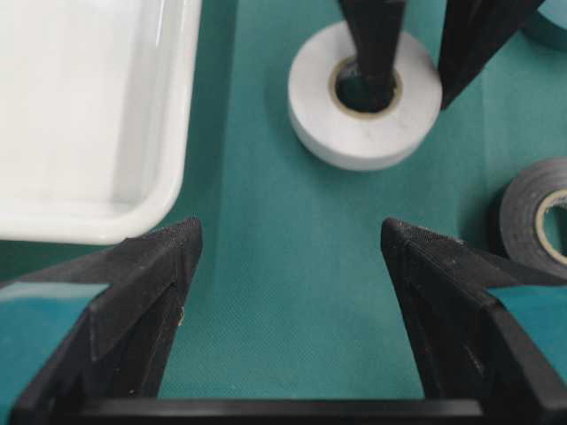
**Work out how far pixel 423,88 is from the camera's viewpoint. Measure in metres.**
0.262 metres

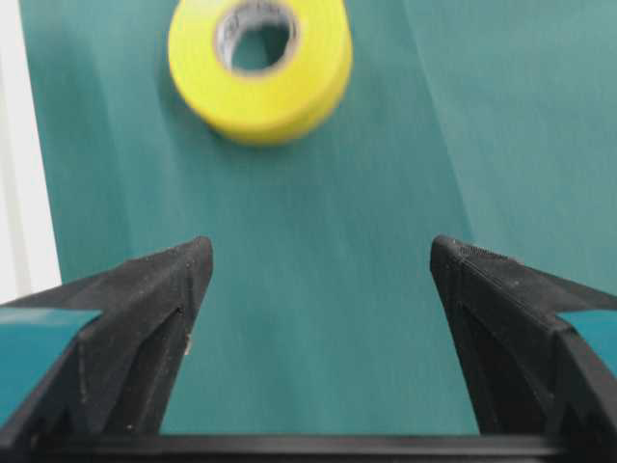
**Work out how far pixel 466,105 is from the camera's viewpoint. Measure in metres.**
0.249 metres

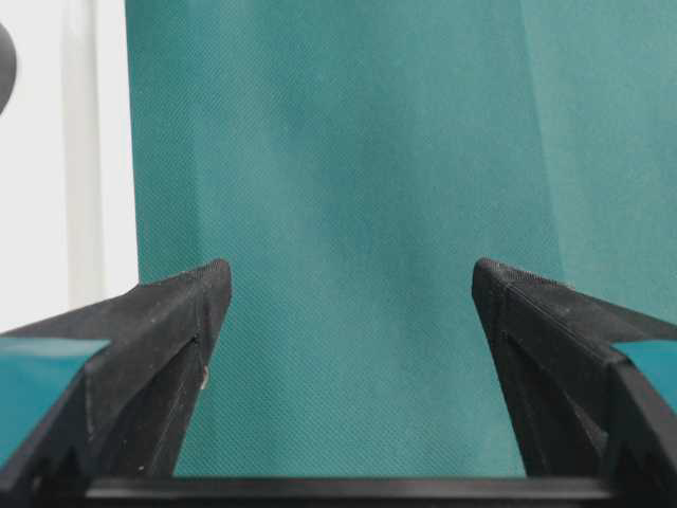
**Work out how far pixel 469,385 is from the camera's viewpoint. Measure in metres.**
0.240 metres

